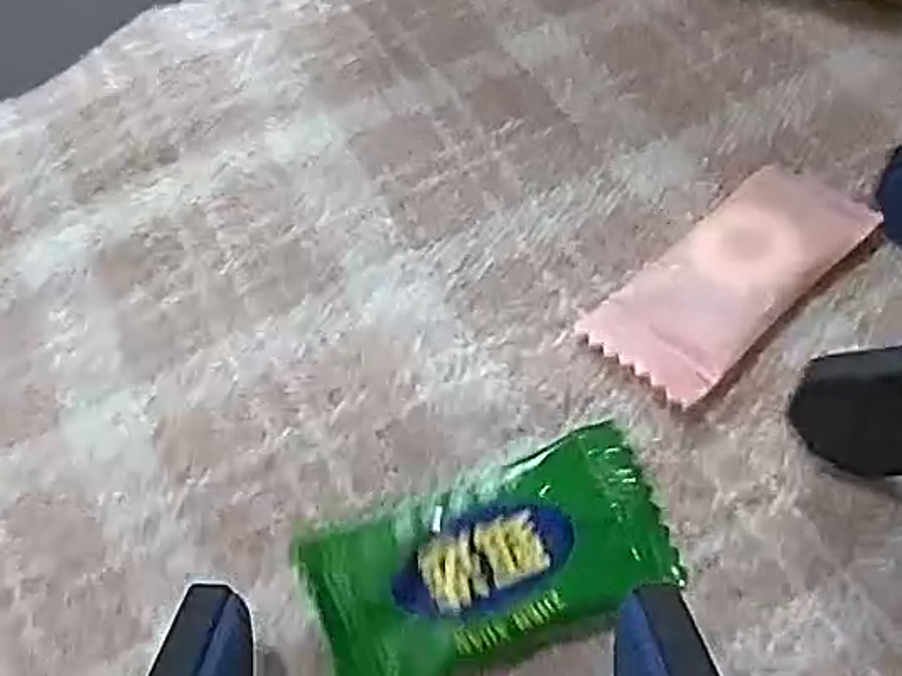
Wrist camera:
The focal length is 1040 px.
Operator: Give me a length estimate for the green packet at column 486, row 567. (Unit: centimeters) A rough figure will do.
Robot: 4 centimetres.
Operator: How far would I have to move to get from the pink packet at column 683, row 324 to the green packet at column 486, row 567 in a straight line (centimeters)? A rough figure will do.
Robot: 5 centimetres.
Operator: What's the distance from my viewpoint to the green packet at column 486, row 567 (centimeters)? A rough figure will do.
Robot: 13 centimetres.
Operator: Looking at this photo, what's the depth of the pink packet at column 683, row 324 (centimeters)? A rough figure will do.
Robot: 15 centimetres.
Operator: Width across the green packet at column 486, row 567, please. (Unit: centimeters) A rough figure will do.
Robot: 2 centimetres.
